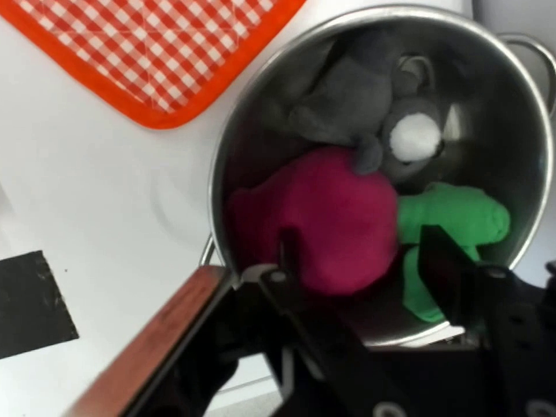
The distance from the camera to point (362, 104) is 15.3 centimetres.
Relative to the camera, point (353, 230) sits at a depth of 15.1 centimetres.
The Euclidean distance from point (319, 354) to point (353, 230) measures 7.2 centimetres.
